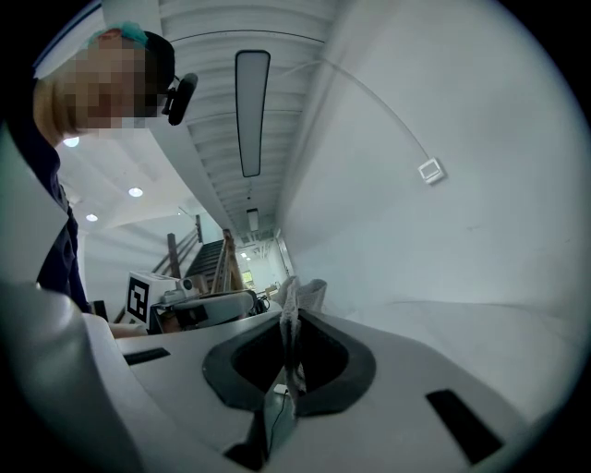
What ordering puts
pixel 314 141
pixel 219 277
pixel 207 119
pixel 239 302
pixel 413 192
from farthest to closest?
pixel 219 277 > pixel 314 141 > pixel 207 119 > pixel 413 192 > pixel 239 302

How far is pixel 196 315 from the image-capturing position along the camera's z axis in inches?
5.38

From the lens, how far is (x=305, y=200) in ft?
5.698

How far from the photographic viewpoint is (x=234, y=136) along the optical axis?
112.9cm

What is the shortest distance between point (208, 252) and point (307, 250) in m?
2.904

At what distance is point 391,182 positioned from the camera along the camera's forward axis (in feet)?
2.177

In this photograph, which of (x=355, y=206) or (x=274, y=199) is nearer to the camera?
(x=355, y=206)

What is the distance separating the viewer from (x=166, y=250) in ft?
7.422

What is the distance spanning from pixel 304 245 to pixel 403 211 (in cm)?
153.5

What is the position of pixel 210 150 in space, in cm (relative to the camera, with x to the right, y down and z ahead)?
(-88.8, -89.5, 115.9)

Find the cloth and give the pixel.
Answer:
(295, 297)

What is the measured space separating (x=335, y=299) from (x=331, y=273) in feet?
1.131

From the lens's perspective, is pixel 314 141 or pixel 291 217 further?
pixel 291 217

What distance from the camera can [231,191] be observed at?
1944 mm

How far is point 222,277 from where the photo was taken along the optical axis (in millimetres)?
1519

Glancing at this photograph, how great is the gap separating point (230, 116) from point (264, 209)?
78.56 inches

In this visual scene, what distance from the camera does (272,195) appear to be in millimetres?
2438

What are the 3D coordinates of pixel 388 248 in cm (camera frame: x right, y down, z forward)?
(57.3, 7.2, 78.7)
